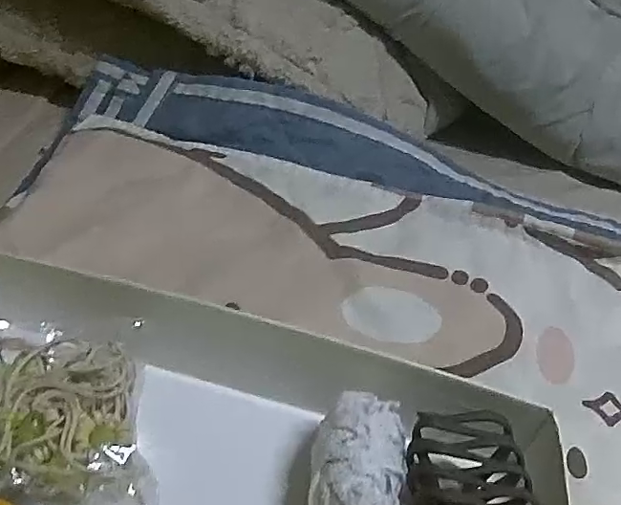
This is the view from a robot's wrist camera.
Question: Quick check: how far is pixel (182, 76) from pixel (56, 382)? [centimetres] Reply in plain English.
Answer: A string stretched from pixel (182, 76) to pixel (56, 382) would measure 34.9 centimetres.

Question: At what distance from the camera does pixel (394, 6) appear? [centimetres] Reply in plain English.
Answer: Measured from the camera, pixel (394, 6) is 61.6 centimetres away.

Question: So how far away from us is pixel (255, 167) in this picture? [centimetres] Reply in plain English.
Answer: The camera is separated from pixel (255, 167) by 54.1 centimetres.

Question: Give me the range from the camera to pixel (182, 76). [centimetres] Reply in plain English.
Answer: The distance from the camera to pixel (182, 76) is 59.3 centimetres.

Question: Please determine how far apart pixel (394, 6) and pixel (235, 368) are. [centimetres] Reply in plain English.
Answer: The distance from pixel (394, 6) to pixel (235, 368) is 39.2 centimetres.

